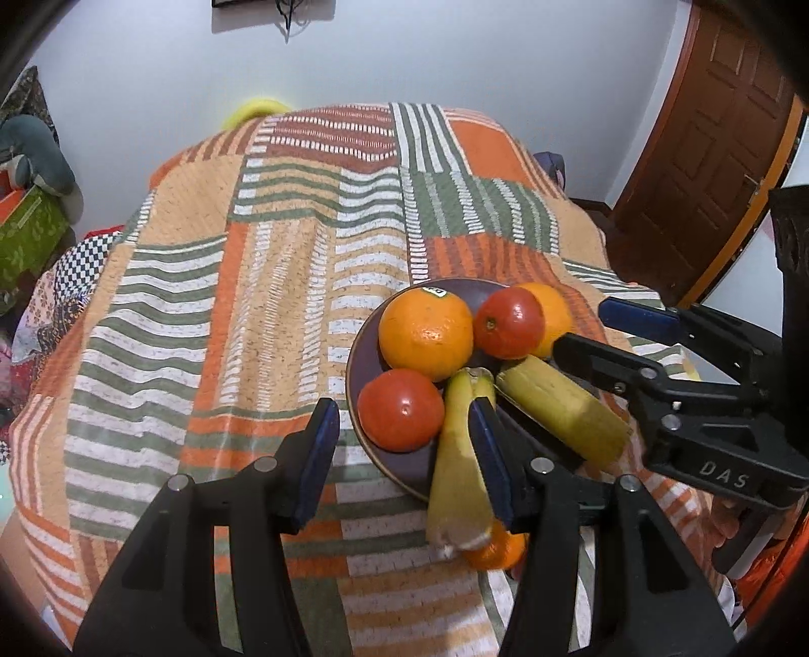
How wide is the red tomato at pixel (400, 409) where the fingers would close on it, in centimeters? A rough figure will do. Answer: roughly 5 centimeters
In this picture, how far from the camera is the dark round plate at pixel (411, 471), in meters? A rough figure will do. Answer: roughly 0.17 meters
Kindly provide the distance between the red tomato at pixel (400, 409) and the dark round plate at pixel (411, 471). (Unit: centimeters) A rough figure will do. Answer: roughly 4 centimeters
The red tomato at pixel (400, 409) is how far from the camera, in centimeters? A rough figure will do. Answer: roughly 17 centimeters
